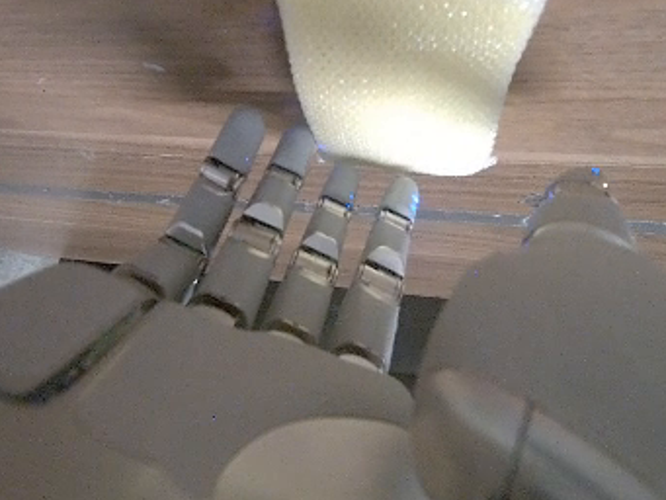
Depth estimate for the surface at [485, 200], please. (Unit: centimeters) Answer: 26.0 centimeters
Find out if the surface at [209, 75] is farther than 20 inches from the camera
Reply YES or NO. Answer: NO
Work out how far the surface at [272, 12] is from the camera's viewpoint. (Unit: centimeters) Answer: 14.2 centimeters
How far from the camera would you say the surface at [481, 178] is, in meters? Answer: 0.236 meters
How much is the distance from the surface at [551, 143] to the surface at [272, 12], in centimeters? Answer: 13.4 centimeters
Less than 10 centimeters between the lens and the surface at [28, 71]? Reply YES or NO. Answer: NO
